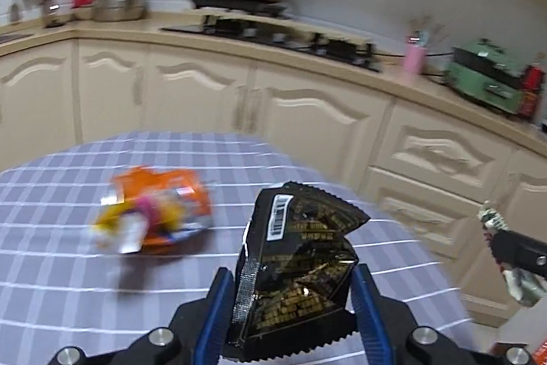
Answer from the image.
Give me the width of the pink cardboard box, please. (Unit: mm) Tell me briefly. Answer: I can't see the pink cardboard box here.
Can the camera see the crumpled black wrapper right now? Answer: Yes
